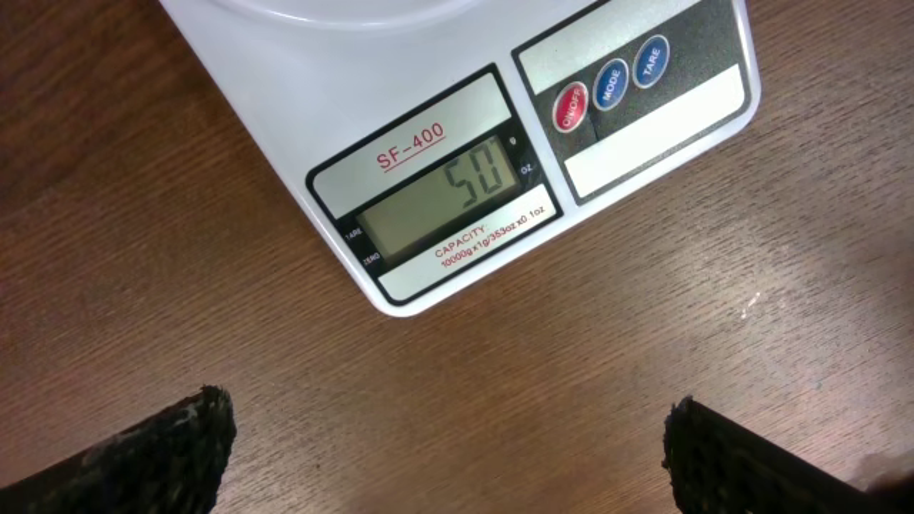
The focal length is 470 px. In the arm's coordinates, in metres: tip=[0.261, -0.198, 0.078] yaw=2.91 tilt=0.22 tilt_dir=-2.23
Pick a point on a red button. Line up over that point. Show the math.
Red button: at (569, 109)
Where the gripper would land: (436, 301)
Offset right in the picture ≈ 0.042 m
Offset up in the picture ≈ 0.065 m
Picture right, in the arm's axes = (cos(yaw), sin(yaw)) = (cos(2.91), sin(2.91)) = (-0.973, 0.230)
Picture up, in the arm's axes = (-sin(yaw), cos(yaw)) = (-0.230, -0.973)
Move = offset right · picture right + offset up · picture up = 0.042 · (-0.973, 0.230) + 0.065 · (-0.230, -0.973) = (-0.056, -0.054) m
New position = tip + move = (0.261, -0.198) + (-0.056, -0.054) = (0.205, -0.252) m
Length of the move = √((-0.056)² + (-0.054)²) = 0.078 m
Lined up before moving (within 0.02 m)? 0.078 ≥ 0.02, so no
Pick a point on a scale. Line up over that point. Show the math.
Scale: at (459, 120)
Where the gripper would land: (436, 301)
Offset right in the picture ≈ 0.006 m
Offset up in the picture ≈ 0.062 m
Picture right, in the arm's axes = (cos(yaw), sin(yaw)) = (cos(2.91), sin(2.91)) = (-0.973, 0.230)
Picture up, in the arm's axes = (-sin(yaw), cos(yaw)) = (-0.230, -0.973)
Move = offset right · picture right + offset up · picture up = 0.006 · (-0.973, 0.230) + 0.062 · (-0.230, -0.973) = (-0.020, -0.059) m
New position = tip + move = (0.261, -0.198) + (-0.020, -0.059) = (0.241, -0.257) m
Length of the move = √((-0.020)² + (-0.059)²) = 0.062 m
Lined up before moving (within 0.02 m)? 0.062 ≥ 0.02, so no
